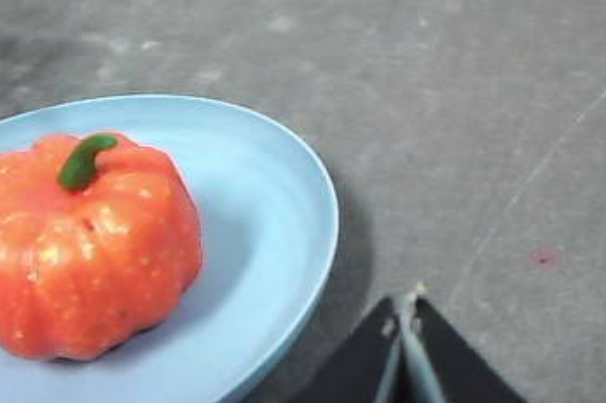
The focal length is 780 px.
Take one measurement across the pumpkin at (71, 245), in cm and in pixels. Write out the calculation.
True size ≈ 7.7 cm
Endpoints: (22, 148), (120, 343)
Size in pixels = √((120 − 22)² + (343 − 148)²) = 218 px
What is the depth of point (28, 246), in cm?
23.6
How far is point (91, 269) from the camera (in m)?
0.239
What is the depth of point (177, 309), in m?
0.285
